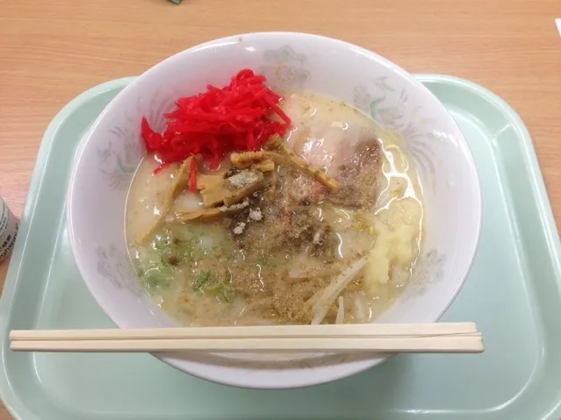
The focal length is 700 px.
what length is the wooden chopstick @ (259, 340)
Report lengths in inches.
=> Along its longest axis, the wooden chopstick @ (259, 340) measures 7.9in.
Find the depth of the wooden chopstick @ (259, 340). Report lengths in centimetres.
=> The wooden chopstick @ (259, 340) appears at a camera distance of 30.2cm.
